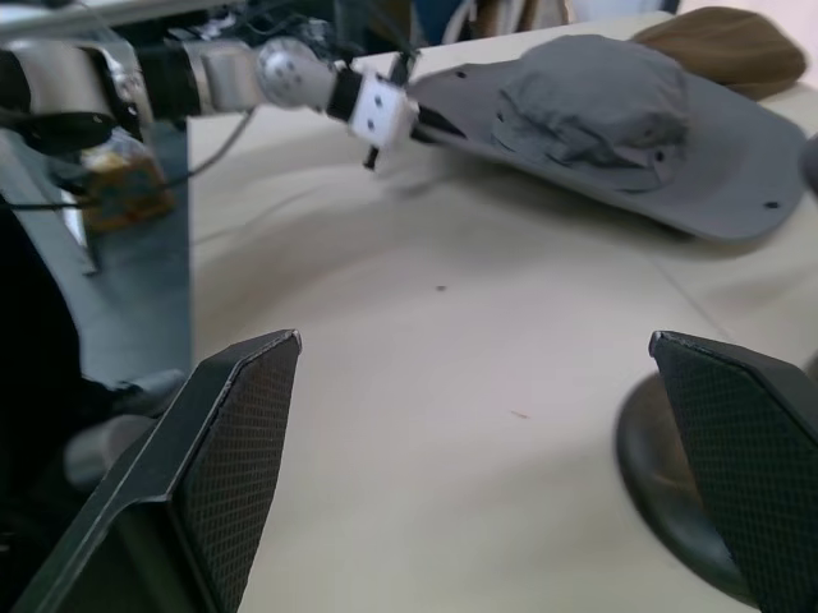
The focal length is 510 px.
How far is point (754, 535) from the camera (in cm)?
7.2
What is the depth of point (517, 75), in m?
0.47
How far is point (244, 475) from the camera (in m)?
0.07
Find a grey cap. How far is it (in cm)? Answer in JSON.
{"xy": [594, 105], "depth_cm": 43.1}
